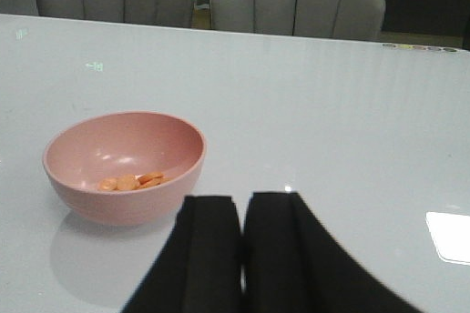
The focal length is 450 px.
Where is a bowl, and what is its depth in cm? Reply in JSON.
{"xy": [126, 166], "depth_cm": 43.0}
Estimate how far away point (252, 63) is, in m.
0.757
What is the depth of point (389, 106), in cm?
62.0
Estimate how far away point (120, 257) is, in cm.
34.7
